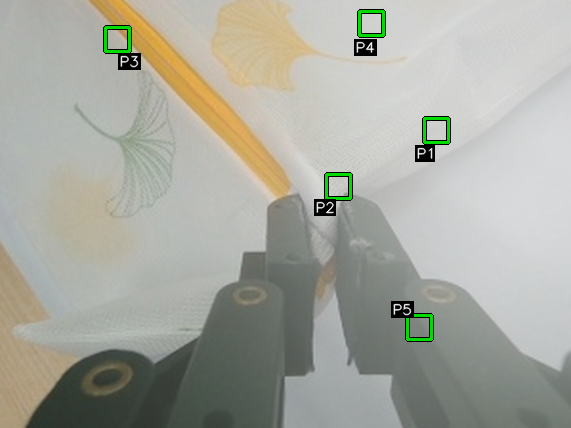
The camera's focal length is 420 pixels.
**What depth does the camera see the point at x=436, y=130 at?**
5.1 inches.

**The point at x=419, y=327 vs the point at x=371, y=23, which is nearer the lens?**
The point at x=419, y=327.

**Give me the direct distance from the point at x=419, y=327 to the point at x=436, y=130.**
3.3 inches.

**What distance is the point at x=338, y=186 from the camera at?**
4.6 inches.

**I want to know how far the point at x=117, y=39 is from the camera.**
7.7 inches.

